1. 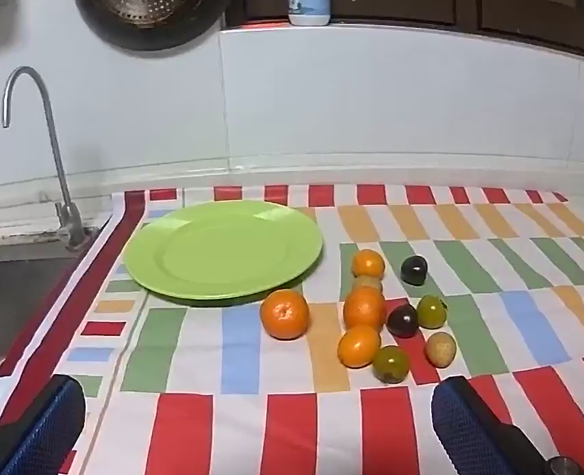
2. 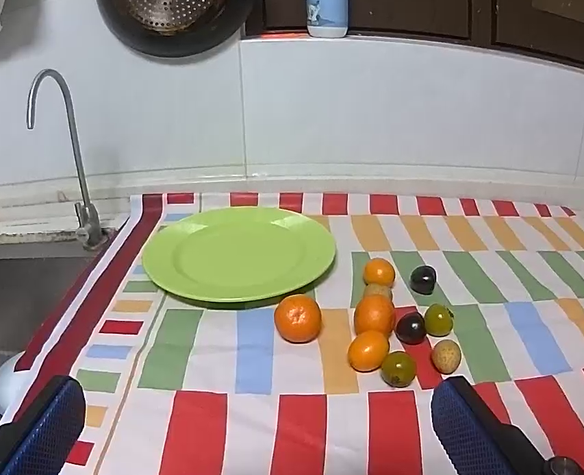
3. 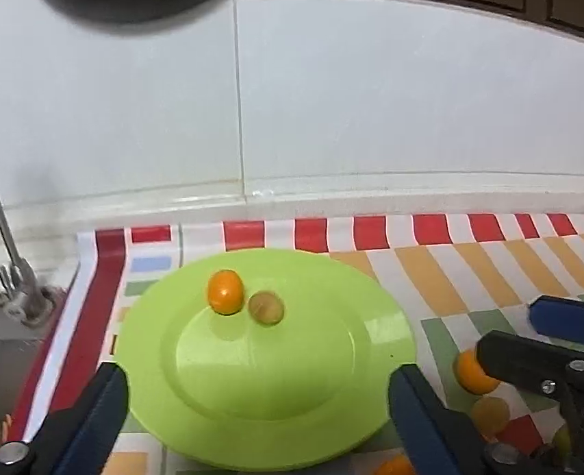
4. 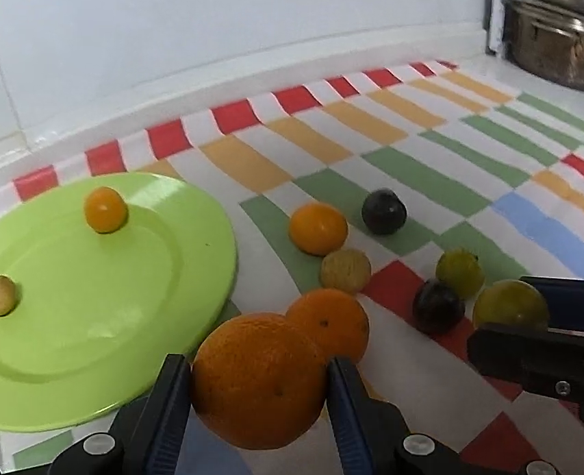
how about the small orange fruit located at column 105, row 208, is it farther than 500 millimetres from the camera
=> No.
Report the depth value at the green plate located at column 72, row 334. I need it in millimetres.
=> 211
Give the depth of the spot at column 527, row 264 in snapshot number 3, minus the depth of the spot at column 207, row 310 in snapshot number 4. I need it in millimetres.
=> 204
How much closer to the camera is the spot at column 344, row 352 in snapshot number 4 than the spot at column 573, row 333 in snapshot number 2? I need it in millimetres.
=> 173
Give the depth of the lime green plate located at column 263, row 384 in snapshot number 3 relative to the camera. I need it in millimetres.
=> 276
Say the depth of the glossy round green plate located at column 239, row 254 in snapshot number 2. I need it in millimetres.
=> 484
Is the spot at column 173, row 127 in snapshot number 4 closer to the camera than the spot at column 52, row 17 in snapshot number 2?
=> Yes.
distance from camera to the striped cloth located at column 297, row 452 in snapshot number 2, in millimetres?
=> 253
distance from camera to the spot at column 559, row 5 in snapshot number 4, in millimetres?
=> 486
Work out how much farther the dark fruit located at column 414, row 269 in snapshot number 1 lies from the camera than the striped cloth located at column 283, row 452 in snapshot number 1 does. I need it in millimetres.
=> 159
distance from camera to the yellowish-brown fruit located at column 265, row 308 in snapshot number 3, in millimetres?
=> 323
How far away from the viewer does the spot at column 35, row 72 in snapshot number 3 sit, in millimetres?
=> 322
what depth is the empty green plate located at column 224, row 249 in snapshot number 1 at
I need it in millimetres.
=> 470
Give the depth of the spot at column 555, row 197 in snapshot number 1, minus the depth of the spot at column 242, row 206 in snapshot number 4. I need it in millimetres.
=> 305
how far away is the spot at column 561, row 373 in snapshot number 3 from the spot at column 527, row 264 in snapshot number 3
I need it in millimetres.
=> 351
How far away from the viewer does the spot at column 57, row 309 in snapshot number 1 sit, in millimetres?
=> 376
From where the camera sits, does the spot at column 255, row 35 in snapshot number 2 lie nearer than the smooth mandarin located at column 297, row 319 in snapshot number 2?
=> No.
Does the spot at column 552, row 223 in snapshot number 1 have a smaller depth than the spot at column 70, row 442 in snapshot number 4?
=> No.
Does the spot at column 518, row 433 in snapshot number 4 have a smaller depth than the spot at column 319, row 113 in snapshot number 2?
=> Yes.
